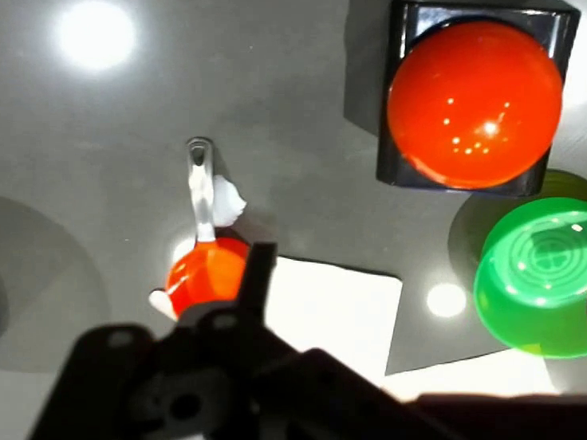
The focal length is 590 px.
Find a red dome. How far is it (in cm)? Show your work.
Location: (476, 91)
Edges: (387, 105), (561, 105)
Span in the image = 561 − 387 = 174 px
Actual span ≈ 8.6 cm
Distance from the camera = focal length × actual span ÷ span in the image = 590 × 8.6 ÷ 174 = 29.2 cm
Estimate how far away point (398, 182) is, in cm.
33.8
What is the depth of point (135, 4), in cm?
38.5
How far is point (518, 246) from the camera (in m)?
0.43
